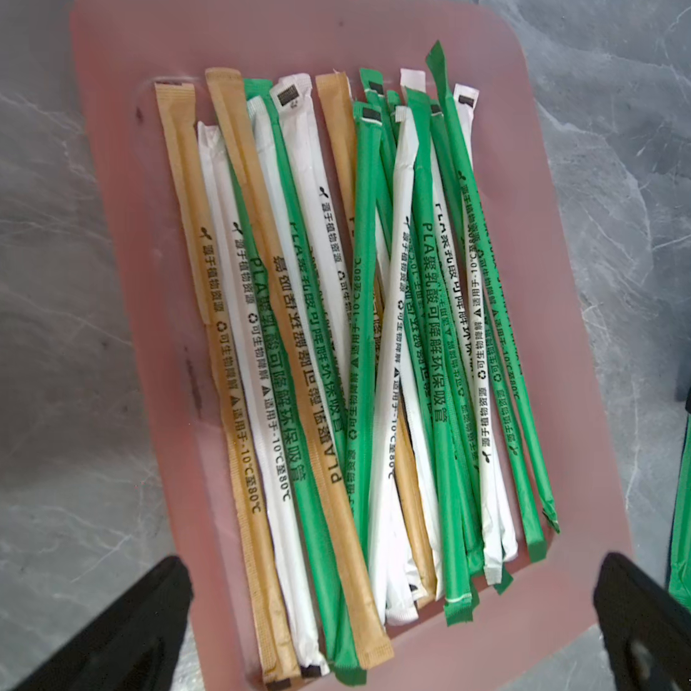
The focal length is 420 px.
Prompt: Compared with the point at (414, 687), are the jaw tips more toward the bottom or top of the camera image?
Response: top

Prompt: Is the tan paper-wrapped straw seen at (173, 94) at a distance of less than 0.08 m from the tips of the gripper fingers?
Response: no

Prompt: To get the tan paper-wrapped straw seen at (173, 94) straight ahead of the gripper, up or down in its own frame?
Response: up

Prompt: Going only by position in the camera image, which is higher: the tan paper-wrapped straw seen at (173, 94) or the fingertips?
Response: the tan paper-wrapped straw seen at (173, 94)

